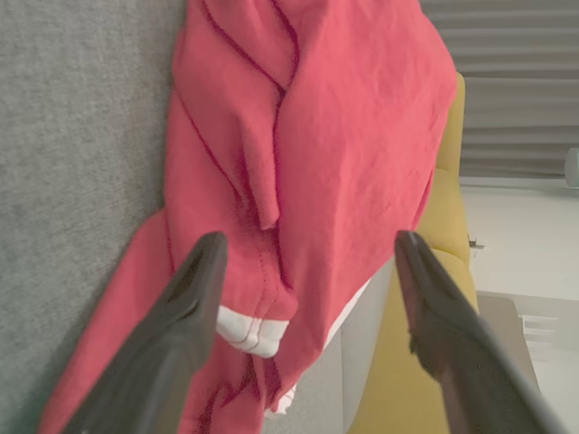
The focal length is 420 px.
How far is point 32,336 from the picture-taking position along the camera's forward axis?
112mm

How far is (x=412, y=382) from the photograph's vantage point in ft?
3.355

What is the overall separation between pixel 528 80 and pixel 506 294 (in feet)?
6.903

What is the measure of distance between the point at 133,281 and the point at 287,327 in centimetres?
5.4

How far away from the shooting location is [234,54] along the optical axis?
0.127 meters

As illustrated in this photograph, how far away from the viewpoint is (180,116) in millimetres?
131

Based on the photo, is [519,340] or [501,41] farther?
[501,41]

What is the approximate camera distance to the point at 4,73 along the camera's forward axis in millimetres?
105

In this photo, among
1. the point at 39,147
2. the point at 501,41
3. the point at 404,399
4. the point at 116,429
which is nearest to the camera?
the point at 116,429

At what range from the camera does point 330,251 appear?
0.139m

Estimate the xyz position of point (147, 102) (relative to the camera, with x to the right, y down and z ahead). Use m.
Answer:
(-0.047, -0.038, 0.141)

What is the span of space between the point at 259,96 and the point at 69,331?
87 mm

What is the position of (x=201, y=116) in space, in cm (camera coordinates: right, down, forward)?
(-2.6, -3.0, 12.6)

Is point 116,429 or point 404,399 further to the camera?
point 404,399

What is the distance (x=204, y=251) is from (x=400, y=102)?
0.337 ft

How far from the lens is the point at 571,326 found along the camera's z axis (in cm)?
183.6

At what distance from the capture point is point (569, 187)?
3166 mm

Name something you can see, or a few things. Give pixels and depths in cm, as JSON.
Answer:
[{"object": "garment", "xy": [319, 102], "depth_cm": 12.9}]
